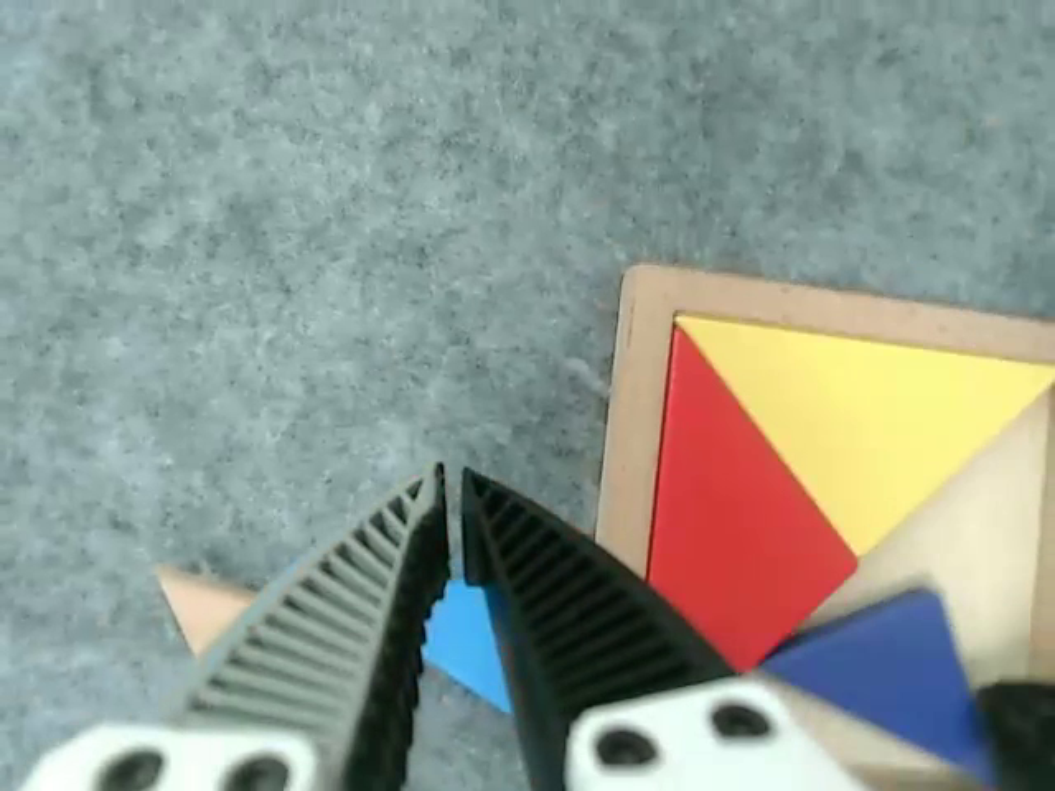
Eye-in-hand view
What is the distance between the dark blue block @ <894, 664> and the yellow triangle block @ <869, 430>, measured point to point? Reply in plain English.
Measured in 3D, the distance from the dark blue block @ <894, 664> to the yellow triangle block @ <869, 430> is 0.054 m.
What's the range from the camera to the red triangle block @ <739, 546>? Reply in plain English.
Measured from the camera, the red triangle block @ <739, 546> is 0.165 m away.
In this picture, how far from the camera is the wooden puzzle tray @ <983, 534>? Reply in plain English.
The wooden puzzle tray @ <983, 534> lies at roughly 0.182 m from the camera.
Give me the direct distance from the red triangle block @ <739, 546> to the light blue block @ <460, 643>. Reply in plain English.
The distance from the red triangle block @ <739, 546> to the light blue block @ <460, 643> is 0.064 m.
